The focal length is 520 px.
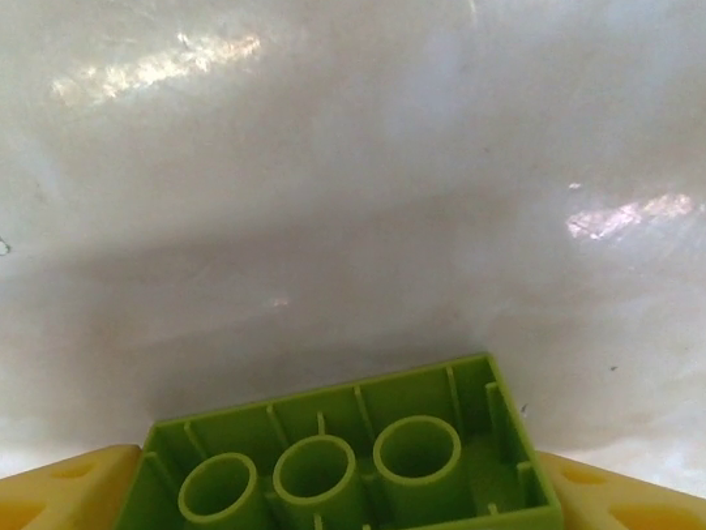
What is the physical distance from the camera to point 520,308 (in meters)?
0.085

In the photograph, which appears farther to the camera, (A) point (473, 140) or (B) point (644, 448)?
(B) point (644, 448)

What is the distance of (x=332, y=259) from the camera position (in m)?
0.080

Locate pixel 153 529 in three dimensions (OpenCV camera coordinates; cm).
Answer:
(-3.3, 4.3, 8.0)

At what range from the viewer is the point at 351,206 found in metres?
0.076

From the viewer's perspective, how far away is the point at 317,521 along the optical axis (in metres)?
0.073

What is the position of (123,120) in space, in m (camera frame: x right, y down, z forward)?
(-0.031, -0.020, 0.069)

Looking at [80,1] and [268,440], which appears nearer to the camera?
[80,1]

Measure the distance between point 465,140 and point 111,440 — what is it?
8.4 cm

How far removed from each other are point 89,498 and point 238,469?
0.023 meters

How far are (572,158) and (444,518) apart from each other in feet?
0.182

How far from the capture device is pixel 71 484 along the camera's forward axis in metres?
0.071

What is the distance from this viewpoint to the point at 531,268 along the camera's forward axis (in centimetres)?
8.1

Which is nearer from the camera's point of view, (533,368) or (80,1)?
(80,1)

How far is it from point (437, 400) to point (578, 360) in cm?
2.5

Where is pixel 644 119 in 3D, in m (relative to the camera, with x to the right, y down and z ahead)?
(0.039, -0.020, 0.072)

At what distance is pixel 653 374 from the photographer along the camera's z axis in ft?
0.300

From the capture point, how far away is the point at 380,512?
8.2 centimetres

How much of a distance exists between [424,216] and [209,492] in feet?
0.187

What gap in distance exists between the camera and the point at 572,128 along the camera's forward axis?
72 millimetres

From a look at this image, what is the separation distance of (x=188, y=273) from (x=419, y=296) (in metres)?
0.037
